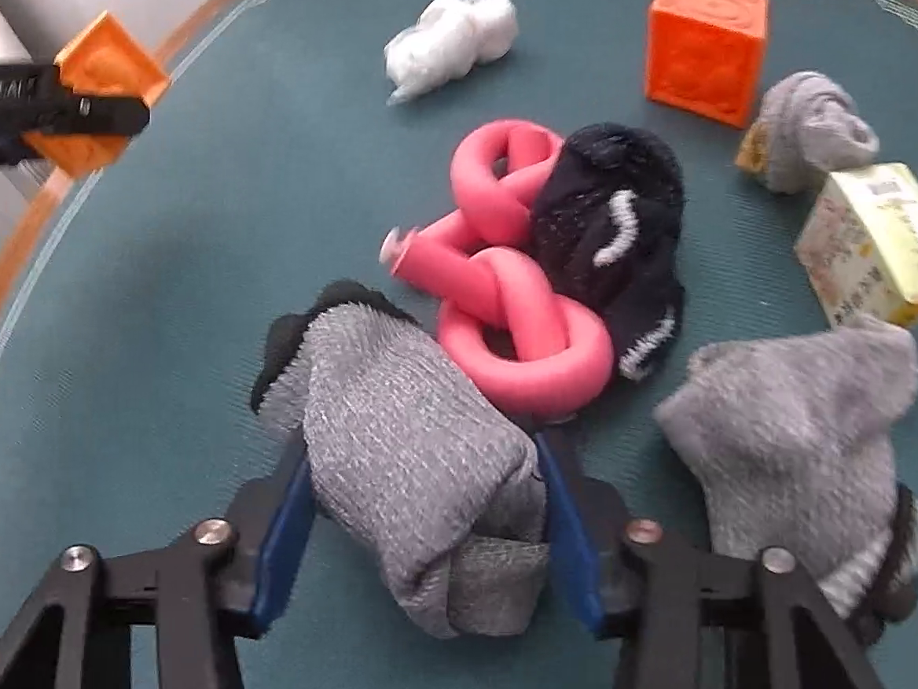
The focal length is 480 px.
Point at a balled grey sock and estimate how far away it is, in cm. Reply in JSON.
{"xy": [416, 464], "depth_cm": 9.5}
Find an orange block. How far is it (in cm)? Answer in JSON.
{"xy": [704, 31], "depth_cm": 15.4}
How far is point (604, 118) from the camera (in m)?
0.203
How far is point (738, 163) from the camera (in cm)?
16.2
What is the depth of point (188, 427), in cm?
17.8
